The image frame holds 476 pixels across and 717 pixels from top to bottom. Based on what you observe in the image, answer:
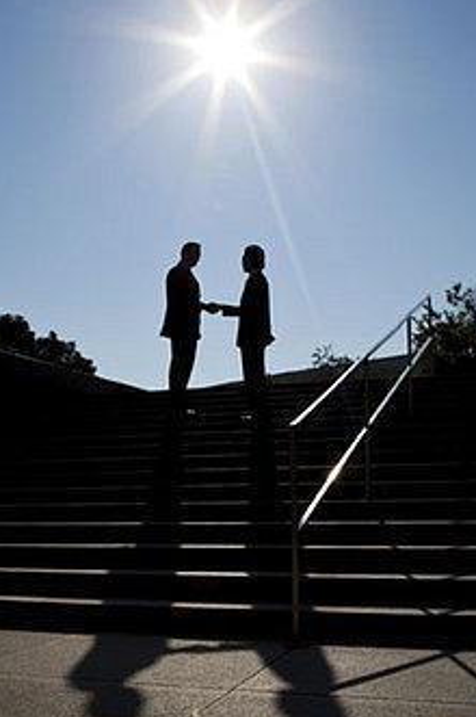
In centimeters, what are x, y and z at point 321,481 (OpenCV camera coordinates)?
(84, 127, 836)

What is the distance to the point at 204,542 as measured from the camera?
7.10m

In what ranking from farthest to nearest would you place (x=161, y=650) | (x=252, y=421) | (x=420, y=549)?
(x=252, y=421), (x=420, y=549), (x=161, y=650)

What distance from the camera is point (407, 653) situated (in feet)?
15.9

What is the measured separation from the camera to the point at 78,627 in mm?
5803

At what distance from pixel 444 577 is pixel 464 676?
1538mm

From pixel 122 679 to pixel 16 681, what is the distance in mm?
578

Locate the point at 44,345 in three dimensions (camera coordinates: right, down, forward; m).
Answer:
(-17.43, -0.99, 74.49)

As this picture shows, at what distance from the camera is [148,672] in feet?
14.8

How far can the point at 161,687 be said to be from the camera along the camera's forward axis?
4.20 meters

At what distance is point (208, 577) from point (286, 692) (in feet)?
6.93

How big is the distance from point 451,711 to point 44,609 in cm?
332

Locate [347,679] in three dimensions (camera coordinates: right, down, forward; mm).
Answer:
(584, 1709, 4275)

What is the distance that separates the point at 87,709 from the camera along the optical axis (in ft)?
12.5

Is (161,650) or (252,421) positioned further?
(252,421)

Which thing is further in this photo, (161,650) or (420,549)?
(420,549)

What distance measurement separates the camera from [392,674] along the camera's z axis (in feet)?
14.2

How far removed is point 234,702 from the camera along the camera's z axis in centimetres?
387

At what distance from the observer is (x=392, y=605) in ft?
18.5

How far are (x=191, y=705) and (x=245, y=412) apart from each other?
7.20m

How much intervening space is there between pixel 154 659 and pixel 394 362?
21563 mm

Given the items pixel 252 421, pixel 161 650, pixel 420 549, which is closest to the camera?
pixel 161 650
